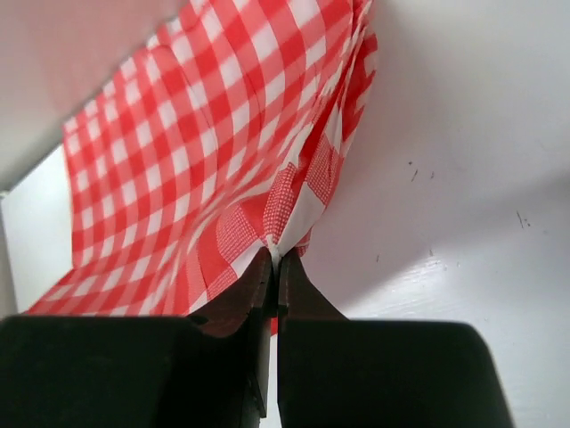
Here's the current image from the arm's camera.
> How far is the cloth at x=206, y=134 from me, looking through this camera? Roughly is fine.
approximately 40 cm
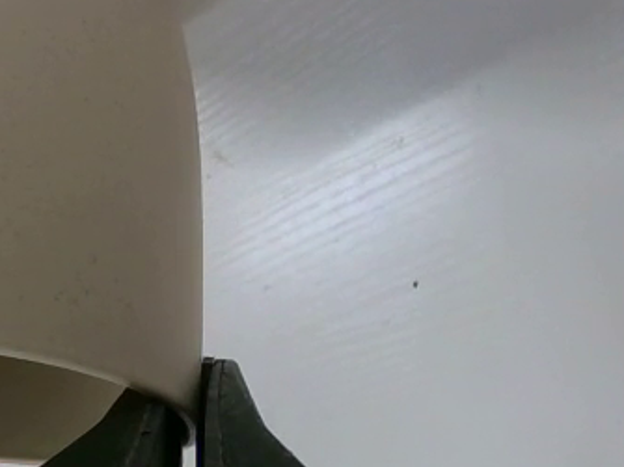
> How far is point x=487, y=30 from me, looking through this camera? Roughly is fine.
approximately 19 cm
